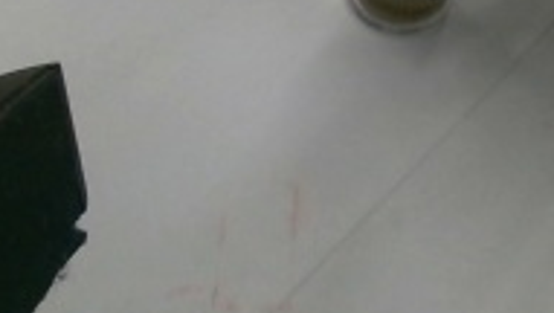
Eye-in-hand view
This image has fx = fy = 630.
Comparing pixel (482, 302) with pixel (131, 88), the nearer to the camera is pixel (482, 302).
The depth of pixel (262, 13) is 25 centimetres.
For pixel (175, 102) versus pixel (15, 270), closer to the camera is pixel (15, 270).
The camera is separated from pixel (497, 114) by 23 centimetres.
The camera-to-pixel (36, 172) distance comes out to 8 centimetres.
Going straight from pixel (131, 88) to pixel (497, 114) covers 13 centimetres.
